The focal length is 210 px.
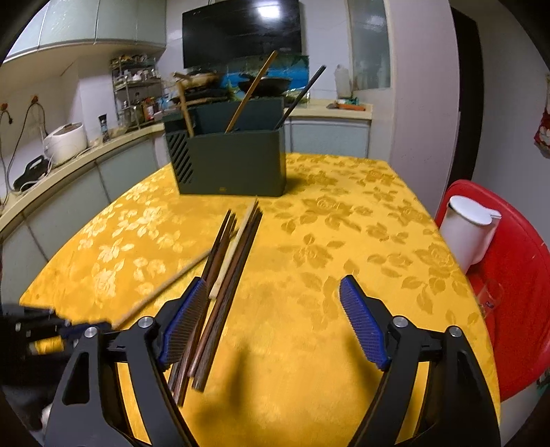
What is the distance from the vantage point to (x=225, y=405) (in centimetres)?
10.7

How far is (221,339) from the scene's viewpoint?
6.09 inches

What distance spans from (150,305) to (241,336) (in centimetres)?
10.3

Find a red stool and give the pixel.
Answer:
(516, 282)

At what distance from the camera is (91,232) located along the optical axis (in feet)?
0.981

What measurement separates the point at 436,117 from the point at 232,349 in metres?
0.916

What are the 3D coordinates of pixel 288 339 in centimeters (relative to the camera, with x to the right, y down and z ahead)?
(1.2, 9.2, 15.3)

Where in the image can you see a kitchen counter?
[69,165]

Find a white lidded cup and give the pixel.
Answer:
[468, 230]

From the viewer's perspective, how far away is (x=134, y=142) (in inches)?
35.00

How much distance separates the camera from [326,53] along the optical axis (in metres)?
1.069

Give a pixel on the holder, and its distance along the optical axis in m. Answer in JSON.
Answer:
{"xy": [234, 162], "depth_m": 0.330}

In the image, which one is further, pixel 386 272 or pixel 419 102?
pixel 419 102

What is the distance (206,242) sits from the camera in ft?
0.864

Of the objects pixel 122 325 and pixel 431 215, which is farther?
pixel 431 215

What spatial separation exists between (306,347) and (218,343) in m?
0.071

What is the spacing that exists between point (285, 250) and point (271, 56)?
0.257 metres

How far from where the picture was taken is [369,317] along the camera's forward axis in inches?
3.08

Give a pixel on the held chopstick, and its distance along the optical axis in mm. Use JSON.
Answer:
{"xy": [162, 285], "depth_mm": 201}

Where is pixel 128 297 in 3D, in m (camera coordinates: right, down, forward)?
(-0.161, 0.080, 0.186)

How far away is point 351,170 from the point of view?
453 mm

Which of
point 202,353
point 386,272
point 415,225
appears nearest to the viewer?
point 202,353
